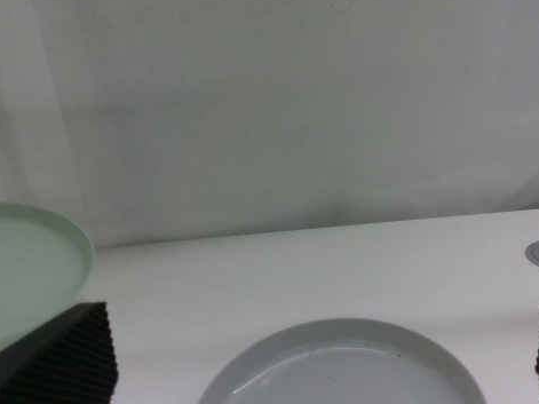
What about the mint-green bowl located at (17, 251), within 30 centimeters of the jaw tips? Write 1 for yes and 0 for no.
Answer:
0
